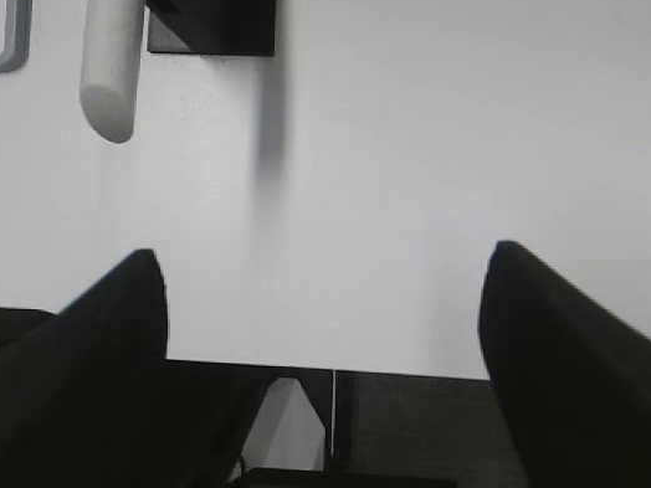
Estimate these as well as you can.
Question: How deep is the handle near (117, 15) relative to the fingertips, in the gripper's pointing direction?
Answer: 13.6 centimetres

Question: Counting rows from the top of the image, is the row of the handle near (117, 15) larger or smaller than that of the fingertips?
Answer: smaller

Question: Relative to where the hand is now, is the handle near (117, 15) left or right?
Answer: left

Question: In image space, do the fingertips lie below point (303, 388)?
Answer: no

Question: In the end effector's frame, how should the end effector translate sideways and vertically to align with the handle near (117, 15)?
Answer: 7.6 centimetres to the left and 3.0 centimetres up

